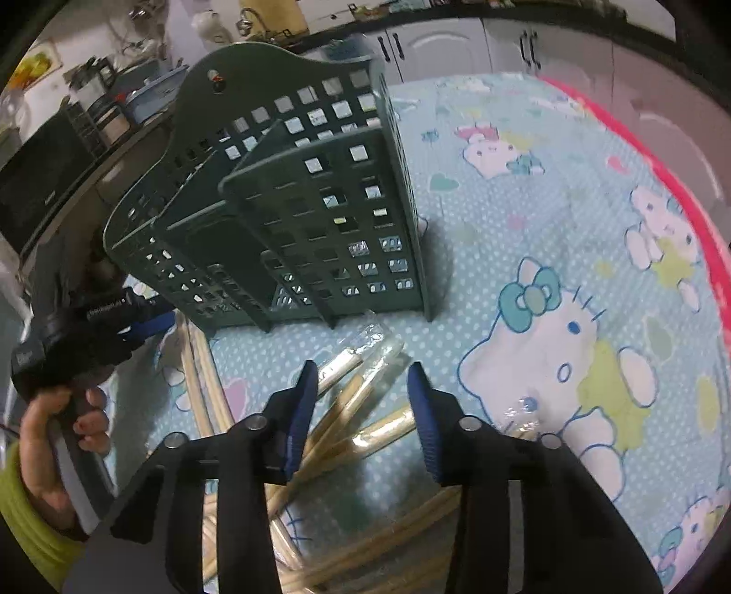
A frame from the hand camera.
[INFO] the surface at [332, 285] z-depth (cm): 14
[INFO] sensor-to-surface at [502, 182] distance (cm): 19
[INFO] the surface at [474, 361] distance to camera (cm): 13
[INFO] the surface at [509, 445] camera depth (cm): 7
[INFO] the surface at [217, 271] range from camera (cm): 13
[INFO] viewer distance to the surface at [573, 266] (cm): 13
[INFO] the surface at [532, 306] z distance from camera (cm): 13
